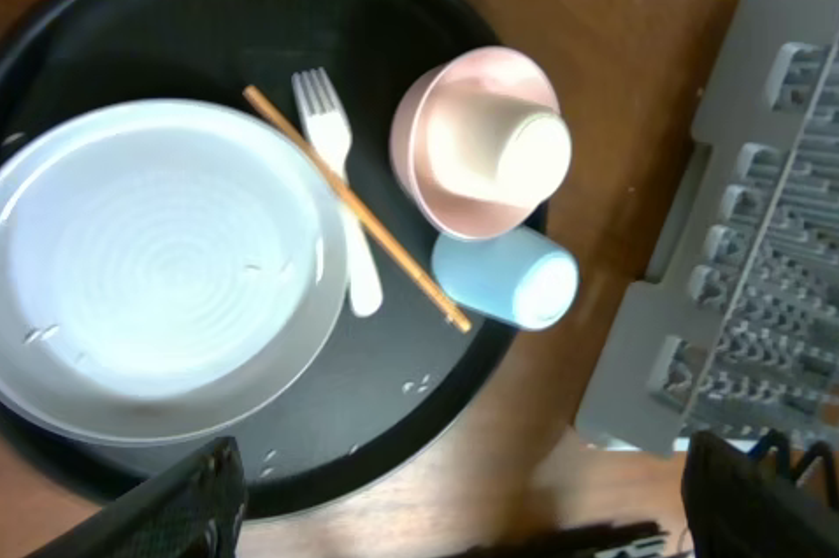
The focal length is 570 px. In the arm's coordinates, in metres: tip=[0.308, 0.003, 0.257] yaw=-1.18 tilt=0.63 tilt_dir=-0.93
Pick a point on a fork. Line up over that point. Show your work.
Fork: at (323, 121)
Spot straight below the gripper: (176, 198)
Offset right in the image ≈ 0.083 m
Offset up in the image ≈ 0.037 m
Image right, in the arm's axes = (cos(yaw), sin(yaw)) = (cos(-1.18), sin(-1.18)) = (0.381, -0.925)
Image up, in the arm's axes = (-sin(yaw), cos(yaw)) = (0.925, 0.381)
Move = offset right · image right + offset up · image up = 0.083 · (0.381, -0.925) + 0.037 · (0.925, 0.381) = (0.066, -0.063) m
Target = tip + move = (0.308, 0.003) + (0.066, -0.063) = (0.374, -0.060) m
Length of the move = √(0.066² + (-0.063)²) = 0.091 m
Lined up before moving (within 0.02 m)? 0.091 ≥ 0.02, so no
